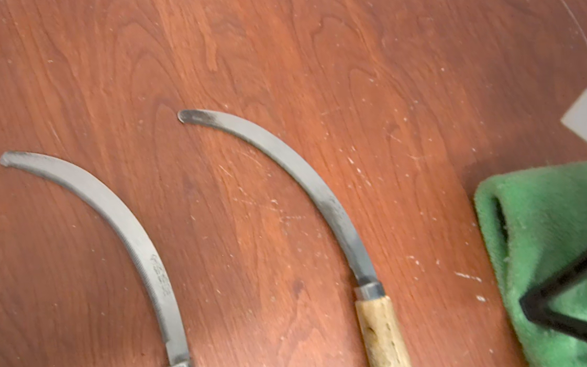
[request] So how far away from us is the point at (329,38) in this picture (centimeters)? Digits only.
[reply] 29.4
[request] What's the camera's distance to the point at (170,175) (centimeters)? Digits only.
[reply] 22.2
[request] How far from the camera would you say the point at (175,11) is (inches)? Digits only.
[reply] 10.2
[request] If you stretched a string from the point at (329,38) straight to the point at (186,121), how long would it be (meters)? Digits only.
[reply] 0.131
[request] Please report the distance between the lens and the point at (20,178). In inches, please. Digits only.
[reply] 7.4
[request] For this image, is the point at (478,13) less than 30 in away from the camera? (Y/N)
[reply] Y
